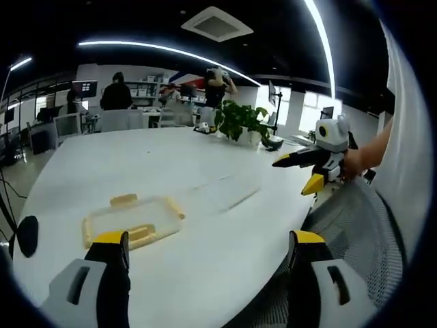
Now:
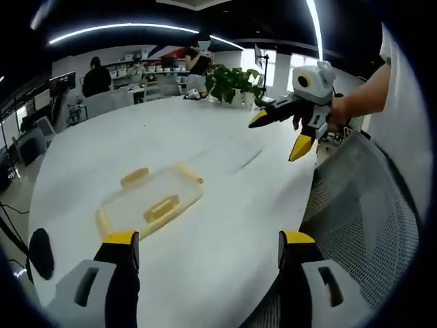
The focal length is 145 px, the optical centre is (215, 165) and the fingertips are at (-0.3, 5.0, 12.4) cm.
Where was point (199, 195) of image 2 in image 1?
[176, 229]
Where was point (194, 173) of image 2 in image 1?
[178, 209]
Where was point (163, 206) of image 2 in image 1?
[137, 231]
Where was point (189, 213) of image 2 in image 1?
[164, 242]
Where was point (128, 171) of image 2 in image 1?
[118, 194]
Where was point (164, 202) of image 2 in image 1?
[139, 228]
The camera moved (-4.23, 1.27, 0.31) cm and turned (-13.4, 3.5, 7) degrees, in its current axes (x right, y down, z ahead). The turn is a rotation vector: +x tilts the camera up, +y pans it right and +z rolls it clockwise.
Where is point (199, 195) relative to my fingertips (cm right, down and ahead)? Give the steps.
In image 1: (176, 229)
Lens distortion: small
Corrected for the turn = (176, 229) rotated by (13.4, -3.5, -7) degrees = (175, 197)
Parallax in x = 175 − 199 = -24 px
Pixels from centre = 175 − 215 = -40 px
Depth = (focal length × move right − pixels from centre × move ahead) / parallax = (145 × (-4.23) − (-40) × 0.31) / (-24) = (-613.35 − (-12.4)) / (-24) = -600.95 / (-24) = 25.0 cm
Right of the camera ≈ -2.9 cm
Down from the camera ≈ 5.3 cm
From the fingertips = (right, down, depth) − fingertips = (-2.9, 5.3, 25.0) − (-0.3, 5.0, 12.4) = (-2.6, 0.3, 12.6) cm
If I closed now, would that point be between the fingertips? no
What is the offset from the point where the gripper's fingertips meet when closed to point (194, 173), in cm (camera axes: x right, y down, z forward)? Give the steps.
In image 1: (178, 209)
Lens distortion: too large to triangulate
Depth by eye ≈ 29.2 cm
Right of the camera = (x − centre x) × depth / focal length = (194 − 215) × 29.2 / 145 = -4.2 cm
Down from the camera = (y − centre y) × depth / focal length = (173 − 165) × 29.2 / 145 = 1.6 cm
From the fingertips = (right, down, depth) − fingertips = (-4.2, 1.6, 29.2) − (-0.3, 5.0, 12.4) = (-3.9, -3.4, 16.8) cm
If I closed now, would that point be between the fingertips? no
